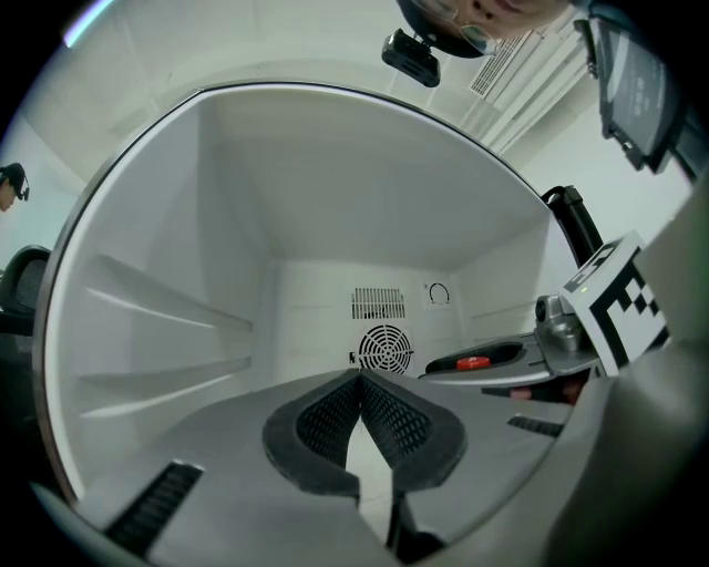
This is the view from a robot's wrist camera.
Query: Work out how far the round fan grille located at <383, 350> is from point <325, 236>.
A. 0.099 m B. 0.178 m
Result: B.
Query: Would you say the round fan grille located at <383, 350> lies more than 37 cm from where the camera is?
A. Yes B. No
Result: B.
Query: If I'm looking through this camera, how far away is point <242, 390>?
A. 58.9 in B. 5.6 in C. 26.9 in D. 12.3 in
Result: B.
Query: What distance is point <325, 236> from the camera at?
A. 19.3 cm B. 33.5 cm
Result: A.
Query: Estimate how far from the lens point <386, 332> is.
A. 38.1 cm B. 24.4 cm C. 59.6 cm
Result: B.
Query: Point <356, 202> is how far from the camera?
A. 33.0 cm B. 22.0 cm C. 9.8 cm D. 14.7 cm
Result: D.
